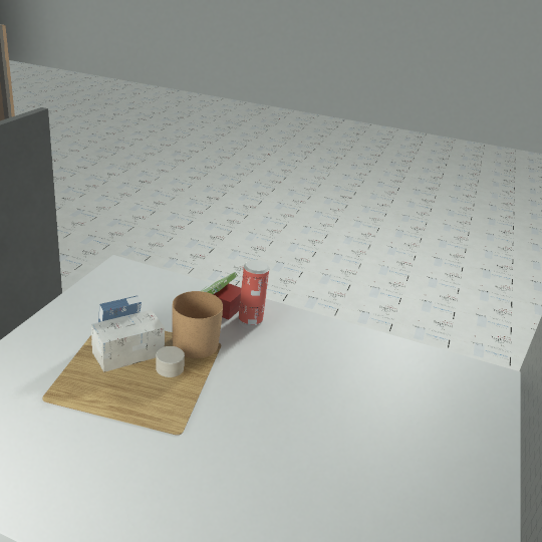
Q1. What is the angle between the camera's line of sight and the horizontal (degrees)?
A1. 29

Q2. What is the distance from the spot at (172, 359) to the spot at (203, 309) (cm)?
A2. 15

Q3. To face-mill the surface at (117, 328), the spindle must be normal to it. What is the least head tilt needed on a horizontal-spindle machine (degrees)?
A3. 90

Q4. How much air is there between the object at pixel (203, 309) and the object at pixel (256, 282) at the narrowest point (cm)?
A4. 8

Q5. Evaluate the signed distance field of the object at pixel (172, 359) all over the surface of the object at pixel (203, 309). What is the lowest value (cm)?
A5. 2

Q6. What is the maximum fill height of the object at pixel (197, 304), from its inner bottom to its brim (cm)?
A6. 9

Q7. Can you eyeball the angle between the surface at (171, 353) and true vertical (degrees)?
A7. 90

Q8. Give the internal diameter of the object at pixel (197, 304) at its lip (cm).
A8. 10

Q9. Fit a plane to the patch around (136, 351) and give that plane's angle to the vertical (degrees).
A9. 0

